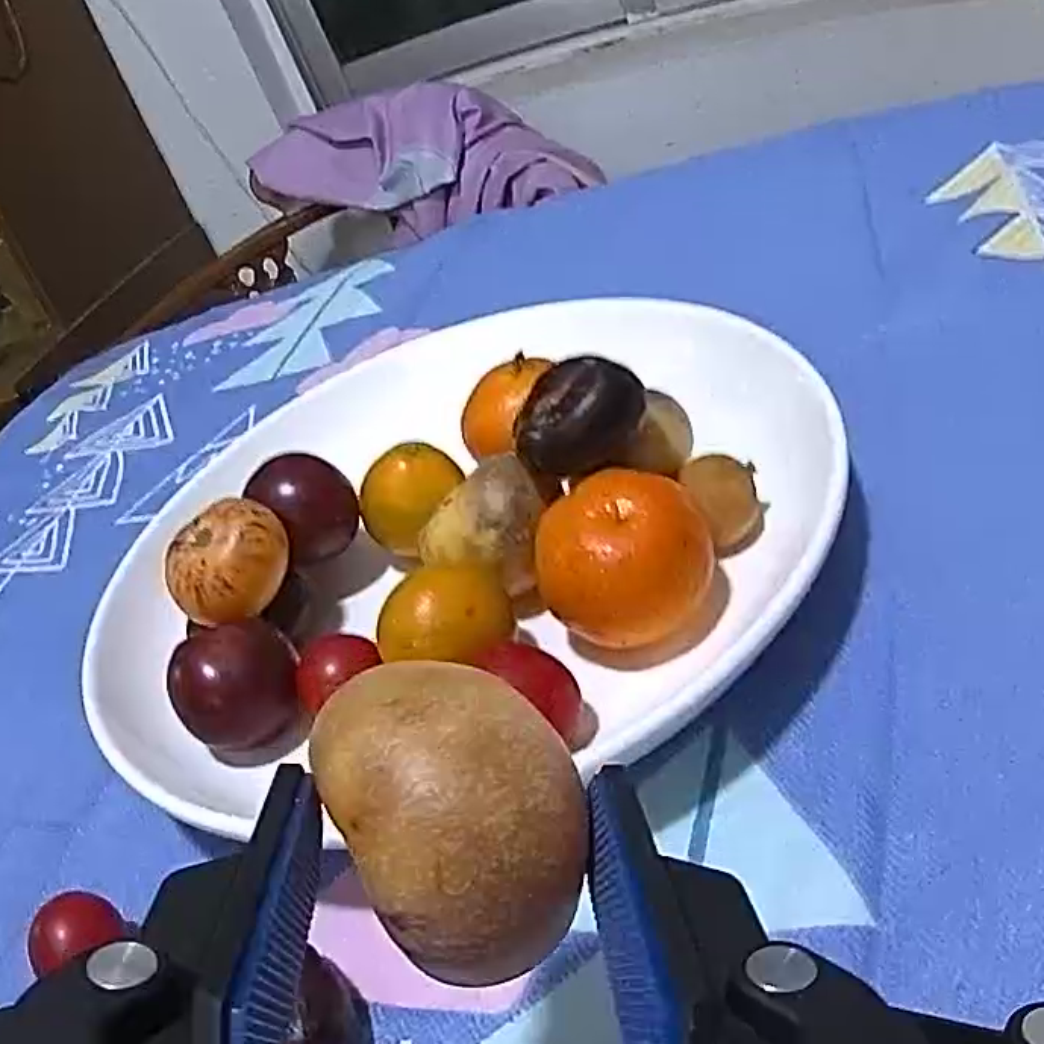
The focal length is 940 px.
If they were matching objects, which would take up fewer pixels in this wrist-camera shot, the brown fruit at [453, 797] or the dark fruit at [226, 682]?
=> the dark fruit
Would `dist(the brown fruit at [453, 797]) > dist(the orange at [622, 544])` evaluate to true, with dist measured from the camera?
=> no
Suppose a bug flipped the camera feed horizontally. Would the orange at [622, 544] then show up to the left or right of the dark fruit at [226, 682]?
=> left
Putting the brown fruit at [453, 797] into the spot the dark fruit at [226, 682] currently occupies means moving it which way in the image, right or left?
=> left
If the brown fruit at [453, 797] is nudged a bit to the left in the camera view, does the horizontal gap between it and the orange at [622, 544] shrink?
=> no
